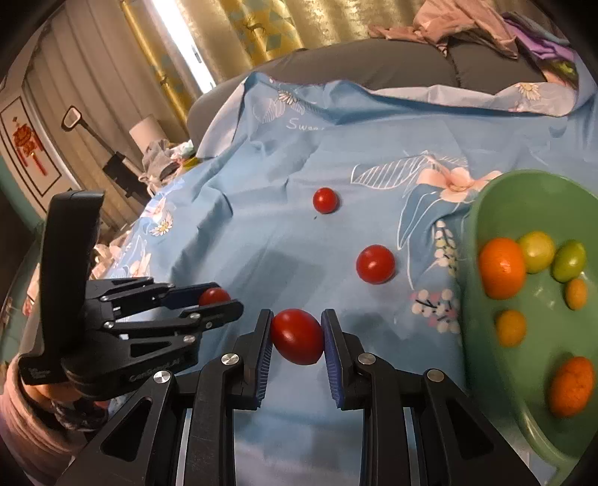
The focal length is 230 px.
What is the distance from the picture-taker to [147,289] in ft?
0.517

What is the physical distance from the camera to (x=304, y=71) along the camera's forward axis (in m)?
0.402

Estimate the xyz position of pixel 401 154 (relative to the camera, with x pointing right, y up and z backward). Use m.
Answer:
(0.148, 0.145, -0.282)

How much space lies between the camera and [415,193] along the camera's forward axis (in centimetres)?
19.5

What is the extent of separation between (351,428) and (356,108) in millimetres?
517

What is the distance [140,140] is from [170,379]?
126.3 centimetres

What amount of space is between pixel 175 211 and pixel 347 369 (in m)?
0.425

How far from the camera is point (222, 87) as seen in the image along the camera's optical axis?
1.686 feet

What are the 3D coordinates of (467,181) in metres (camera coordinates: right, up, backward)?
(0.191, 0.085, -0.198)

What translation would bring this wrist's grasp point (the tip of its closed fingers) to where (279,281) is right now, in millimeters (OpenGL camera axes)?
(-18, 12, -91)

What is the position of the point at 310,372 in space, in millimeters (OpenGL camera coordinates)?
(9, -84, -151)

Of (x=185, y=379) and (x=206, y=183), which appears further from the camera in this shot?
(x=206, y=183)

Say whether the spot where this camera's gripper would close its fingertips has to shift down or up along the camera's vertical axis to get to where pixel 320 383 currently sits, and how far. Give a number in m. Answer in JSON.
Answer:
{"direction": "down", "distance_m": 0.052}

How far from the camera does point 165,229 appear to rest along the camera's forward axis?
383 mm

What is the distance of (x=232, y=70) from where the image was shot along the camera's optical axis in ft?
2.425

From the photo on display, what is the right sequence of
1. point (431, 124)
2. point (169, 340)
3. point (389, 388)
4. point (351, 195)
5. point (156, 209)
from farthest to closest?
point (156, 209) → point (431, 124) → point (351, 195) → point (169, 340) → point (389, 388)

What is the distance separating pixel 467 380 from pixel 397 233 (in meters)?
0.149

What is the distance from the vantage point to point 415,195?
0.195m

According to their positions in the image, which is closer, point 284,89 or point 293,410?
point 293,410

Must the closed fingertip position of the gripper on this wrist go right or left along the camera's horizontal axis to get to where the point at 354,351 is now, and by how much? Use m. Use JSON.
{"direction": "right", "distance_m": 0.021}

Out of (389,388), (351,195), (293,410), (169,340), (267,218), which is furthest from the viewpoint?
(267,218)

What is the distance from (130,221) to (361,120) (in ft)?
7.080

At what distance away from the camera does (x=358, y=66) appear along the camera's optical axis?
14.34 inches

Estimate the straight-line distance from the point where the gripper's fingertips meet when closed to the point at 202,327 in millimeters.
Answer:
68

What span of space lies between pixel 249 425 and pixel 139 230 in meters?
0.453

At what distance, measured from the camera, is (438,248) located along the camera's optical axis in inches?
5.65

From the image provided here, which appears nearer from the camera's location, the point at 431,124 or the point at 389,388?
the point at 389,388
